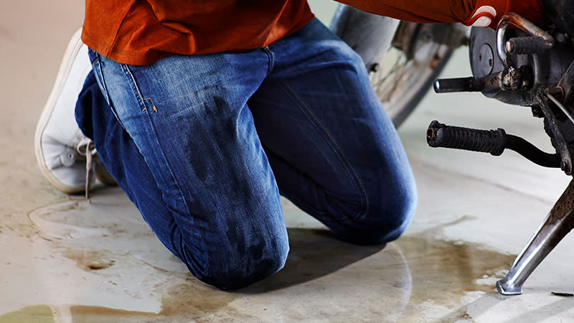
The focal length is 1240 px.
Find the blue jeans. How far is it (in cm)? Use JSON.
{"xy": [250, 150], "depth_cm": 209.4}
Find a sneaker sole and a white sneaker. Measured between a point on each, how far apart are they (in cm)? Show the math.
Sneaker sole: at (48, 112), depth ≈ 256.0 cm
White sneaker: at (62, 128), depth ≈ 255.1 cm
Offset across the image ≈ 4.7 cm
Depth offset = 256.0 - 255.1 = 0.9 cm
Distance = sqrt(offset across the image^2 + depth offset^2) = sqrt(4.7^2 + 0.9^2) = 4.8 cm
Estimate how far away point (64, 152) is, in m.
2.57
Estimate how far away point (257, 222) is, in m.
2.10
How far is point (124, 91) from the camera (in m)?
2.05
